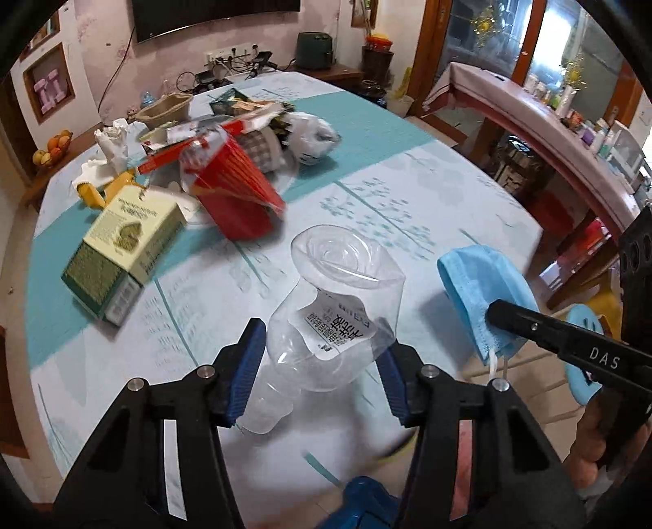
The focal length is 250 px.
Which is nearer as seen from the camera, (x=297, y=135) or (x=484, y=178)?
(x=297, y=135)

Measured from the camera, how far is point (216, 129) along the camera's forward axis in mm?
151

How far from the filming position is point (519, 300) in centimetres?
13.5

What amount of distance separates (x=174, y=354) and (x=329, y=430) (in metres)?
0.124

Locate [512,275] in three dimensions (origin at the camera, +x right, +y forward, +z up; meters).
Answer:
(0.140, 0.143, -0.014)

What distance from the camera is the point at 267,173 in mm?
269

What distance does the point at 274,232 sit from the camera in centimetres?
22.3

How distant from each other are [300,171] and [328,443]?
0.264m

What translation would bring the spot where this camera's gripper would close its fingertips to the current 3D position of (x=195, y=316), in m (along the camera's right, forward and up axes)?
(-0.096, 0.043, -0.012)

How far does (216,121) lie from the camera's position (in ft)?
0.957

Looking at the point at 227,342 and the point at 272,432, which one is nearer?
the point at 272,432

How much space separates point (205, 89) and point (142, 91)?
494mm

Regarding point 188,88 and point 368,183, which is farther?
point 188,88

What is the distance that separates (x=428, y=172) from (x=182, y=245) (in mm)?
300

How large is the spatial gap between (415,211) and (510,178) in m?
1.339

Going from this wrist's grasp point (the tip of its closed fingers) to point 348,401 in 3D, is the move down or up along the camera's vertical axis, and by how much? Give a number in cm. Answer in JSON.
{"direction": "down", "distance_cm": 6.2}

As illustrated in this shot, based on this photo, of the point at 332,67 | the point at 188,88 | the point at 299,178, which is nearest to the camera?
the point at 299,178

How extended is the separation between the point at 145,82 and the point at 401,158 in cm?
178.1

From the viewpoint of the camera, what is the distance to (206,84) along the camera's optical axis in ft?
3.737

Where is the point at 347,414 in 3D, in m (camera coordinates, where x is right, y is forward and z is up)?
(0.018, 0.142, -0.105)

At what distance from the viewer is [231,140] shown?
16.0 cm

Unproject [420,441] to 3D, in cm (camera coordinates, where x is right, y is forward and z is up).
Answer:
(2.8, 5.2, -5.2)

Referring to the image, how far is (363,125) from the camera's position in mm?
355

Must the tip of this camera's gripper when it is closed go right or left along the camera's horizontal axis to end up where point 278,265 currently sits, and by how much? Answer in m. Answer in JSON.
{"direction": "left", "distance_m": 0.034}

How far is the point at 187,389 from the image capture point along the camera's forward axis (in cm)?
6.6

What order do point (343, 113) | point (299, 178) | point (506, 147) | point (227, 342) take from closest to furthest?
1. point (227, 342)
2. point (299, 178)
3. point (343, 113)
4. point (506, 147)

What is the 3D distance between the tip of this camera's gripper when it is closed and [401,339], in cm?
8.0
